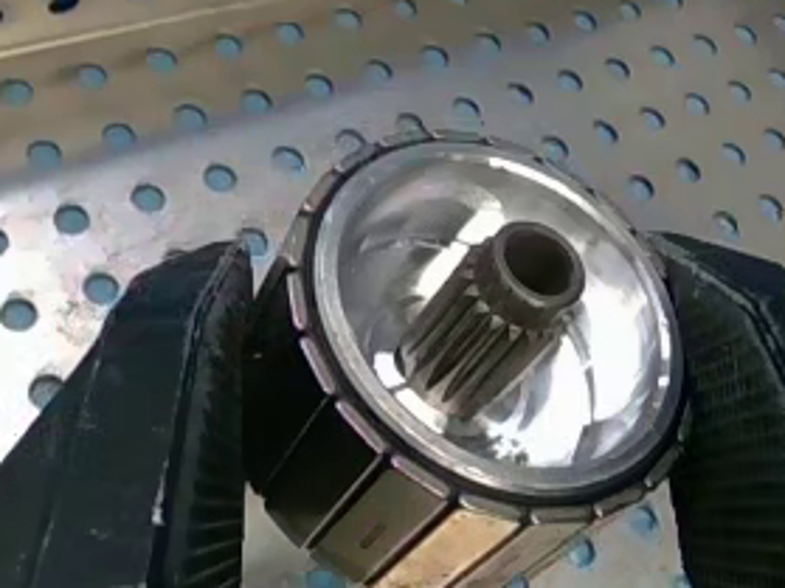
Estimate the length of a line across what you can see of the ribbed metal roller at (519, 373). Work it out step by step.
Physical size ≈ 3.2 cm
Opposite edges: (252, 360), (679, 381)
Apparent size = √((679 - 252)² + (381 - 360)²) = 428 px
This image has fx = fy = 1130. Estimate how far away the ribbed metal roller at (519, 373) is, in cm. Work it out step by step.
Distance = focal length × physical size / apparent size = 1130 × 3.2 / 428 = 8.4 cm
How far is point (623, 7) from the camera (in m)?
0.277
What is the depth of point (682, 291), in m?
0.087
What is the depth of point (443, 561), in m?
0.084
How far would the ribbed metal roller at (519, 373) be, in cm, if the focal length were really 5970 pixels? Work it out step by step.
Distance = focal length × physical size / apparent size = 5970 × 3.2 / 428 = 44.6 cm
